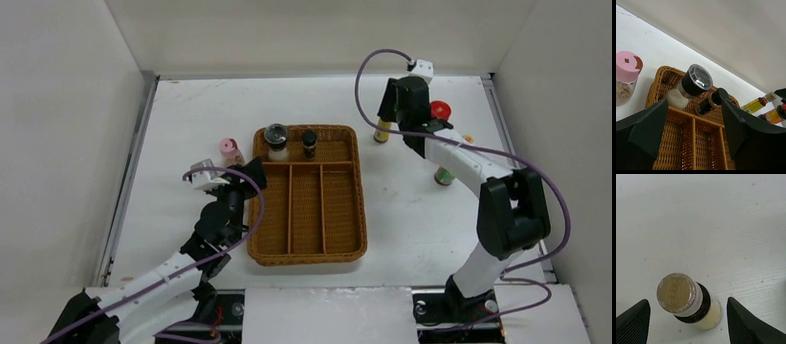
Distance from camera to the small pale-capped bottle at (683, 299): does it exceed 9.2 centimeters? Yes or no? Yes
Tell me if the spot at (657, 325) is nearer to the camera than 20 centimeters. Yes or no? No
Is the spot at (681, 225) or is the spot at (711, 327) the farther one from the camera? spot at (681, 225)
